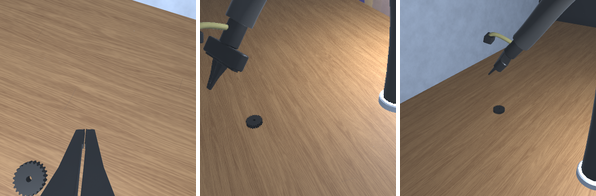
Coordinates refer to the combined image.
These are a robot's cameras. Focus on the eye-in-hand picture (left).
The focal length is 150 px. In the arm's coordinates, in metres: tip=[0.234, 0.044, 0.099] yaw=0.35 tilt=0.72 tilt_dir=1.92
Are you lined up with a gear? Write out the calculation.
Gear: pixel (25, 180)
Spot straight below the gripper: (91, 132)
Error right in the image: about -0.087 m
Error up in the image: about -0.063 m
Image right, in the arm's axes = (cos(yaw), sin(yaw)) = (cos(0.35), sin(0.35)) = (0.939, 0.343)
Image up, in the arm's axes = (-sin(yaw), cos(yaw)) = (-0.343, 0.939)
Move = error right * image right + error up * image up = -0.087 * (0.939, 0.343) + (-0.063) * (-0.343, 0.939) = (-0.060, -0.089) m
Goal = tip + move = (0.234, 0.044) + (-0.060, -0.089) = (0.174, -0.045) m
Length of the move = sqrt((-0.060)^2 + (-0.089)^2) = 0.107 m
Lined up (within 0.02 m)? 0.107 >= 0.02, so no
